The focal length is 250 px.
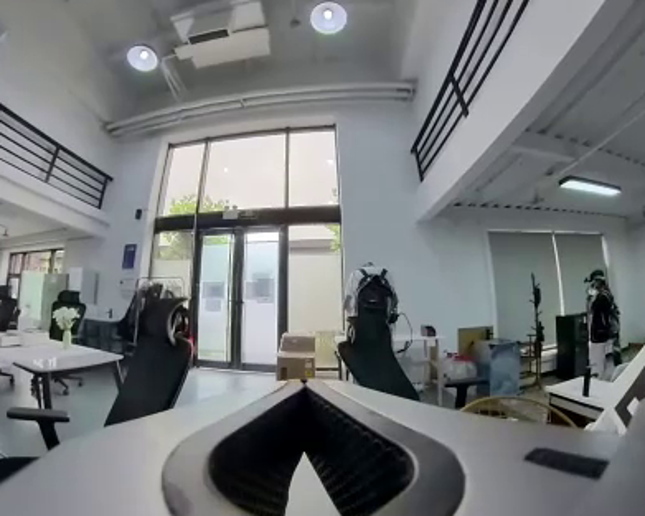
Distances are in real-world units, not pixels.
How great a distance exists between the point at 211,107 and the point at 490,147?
186.04 inches

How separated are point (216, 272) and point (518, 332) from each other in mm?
5445

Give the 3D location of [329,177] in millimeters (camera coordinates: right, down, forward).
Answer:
(134, -1491, 4468)

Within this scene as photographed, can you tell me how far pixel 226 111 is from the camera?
4.36m

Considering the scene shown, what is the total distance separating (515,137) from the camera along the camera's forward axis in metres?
1.82

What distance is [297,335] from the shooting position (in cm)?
348.5

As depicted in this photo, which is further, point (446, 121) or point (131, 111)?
point (131, 111)

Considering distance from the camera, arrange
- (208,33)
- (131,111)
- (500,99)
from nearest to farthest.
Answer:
(500,99)
(208,33)
(131,111)

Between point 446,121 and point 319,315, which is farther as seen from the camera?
point 319,315

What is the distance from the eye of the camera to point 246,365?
3.94 meters

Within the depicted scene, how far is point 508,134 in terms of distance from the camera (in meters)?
1.80

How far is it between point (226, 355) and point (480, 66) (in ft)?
17.64

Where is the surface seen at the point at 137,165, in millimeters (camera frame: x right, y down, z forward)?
(-3938, -2013, 4343)

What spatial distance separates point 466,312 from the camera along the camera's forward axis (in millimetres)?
3790

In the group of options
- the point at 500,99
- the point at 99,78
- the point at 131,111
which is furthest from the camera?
the point at 131,111

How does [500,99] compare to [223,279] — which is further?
[223,279]

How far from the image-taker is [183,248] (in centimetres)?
426.7

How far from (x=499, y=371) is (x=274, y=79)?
6.41 m

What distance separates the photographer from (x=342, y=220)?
13.544ft

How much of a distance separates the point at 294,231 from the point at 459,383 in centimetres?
352.4

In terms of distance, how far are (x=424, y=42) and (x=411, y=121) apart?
1.52 metres

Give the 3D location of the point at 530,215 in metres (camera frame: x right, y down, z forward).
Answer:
(3.996, -0.807, 4.056)

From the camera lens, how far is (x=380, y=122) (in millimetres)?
4459
